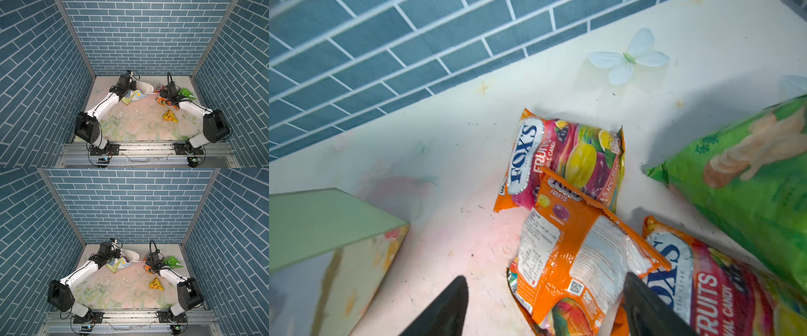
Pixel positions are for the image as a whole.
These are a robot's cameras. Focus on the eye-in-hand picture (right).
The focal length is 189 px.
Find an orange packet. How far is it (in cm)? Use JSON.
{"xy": [575, 255], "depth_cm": 16.4}
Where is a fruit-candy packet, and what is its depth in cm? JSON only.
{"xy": [563, 162], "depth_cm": 21.5}
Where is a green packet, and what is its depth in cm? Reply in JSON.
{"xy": [749, 180], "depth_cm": 12.6}
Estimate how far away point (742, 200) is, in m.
0.126
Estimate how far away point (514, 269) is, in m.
0.215
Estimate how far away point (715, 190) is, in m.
0.144
